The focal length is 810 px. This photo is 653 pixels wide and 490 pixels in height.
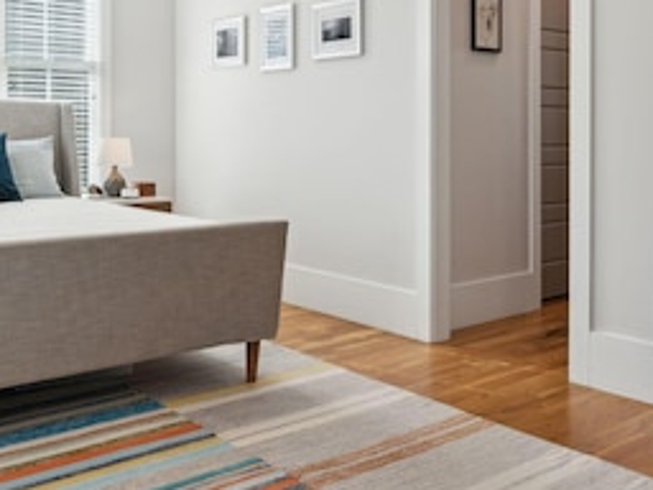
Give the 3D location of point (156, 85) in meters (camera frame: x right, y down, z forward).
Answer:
(-1.21, -1.14, 5.58)

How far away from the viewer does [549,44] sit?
502cm

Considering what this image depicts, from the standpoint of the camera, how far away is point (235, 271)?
3248 millimetres

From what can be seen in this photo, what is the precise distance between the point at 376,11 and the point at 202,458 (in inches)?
102

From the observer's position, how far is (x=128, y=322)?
296 centimetres

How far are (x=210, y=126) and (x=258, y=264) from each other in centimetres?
233

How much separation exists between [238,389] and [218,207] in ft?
7.52

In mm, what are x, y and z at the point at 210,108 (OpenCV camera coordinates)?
(-799, -936, 5399)

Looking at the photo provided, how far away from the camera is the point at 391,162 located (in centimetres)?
428

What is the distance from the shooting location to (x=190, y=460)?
8.54 feet

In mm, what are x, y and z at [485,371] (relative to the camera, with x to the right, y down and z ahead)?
(673, 526, 3727)

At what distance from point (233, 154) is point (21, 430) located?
9.14ft

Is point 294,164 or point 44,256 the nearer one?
point 44,256

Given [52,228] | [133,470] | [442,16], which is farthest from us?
[442,16]

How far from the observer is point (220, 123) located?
5329mm

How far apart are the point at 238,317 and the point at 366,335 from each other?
3.74 feet

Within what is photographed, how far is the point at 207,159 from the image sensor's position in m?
5.47

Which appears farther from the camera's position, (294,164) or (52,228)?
(294,164)

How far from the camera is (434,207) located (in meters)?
4.11

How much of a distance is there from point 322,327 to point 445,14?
5.75 feet

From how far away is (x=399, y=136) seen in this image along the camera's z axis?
4.23 meters

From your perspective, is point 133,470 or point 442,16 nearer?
point 133,470

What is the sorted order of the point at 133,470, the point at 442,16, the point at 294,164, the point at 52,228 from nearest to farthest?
the point at 133,470 < the point at 52,228 < the point at 442,16 < the point at 294,164
